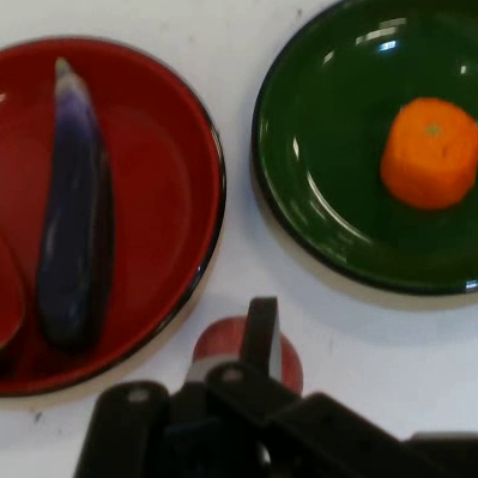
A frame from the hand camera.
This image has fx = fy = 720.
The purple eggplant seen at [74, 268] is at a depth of 44.5 centimetres.
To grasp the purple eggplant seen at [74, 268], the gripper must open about 4.2 centimetres.
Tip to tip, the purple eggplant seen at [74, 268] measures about 17.2 centimetres.
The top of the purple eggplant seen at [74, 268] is 4.0 centimetres above the table.
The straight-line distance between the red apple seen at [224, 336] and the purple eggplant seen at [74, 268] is 10.9 centimetres.
